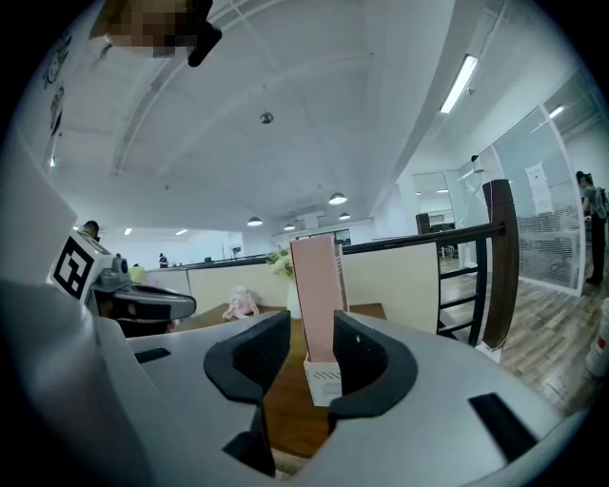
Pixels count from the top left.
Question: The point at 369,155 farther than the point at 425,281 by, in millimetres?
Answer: From the camera, the point at 369,155 is more distant than the point at 425,281 by 2775 millimeters.

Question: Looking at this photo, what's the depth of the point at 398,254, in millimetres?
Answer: In this image, the depth of the point at 398,254 is roughly 592 millimeters.

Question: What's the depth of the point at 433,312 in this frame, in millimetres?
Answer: The camera sees the point at 433,312 at a depth of 527 millimeters.

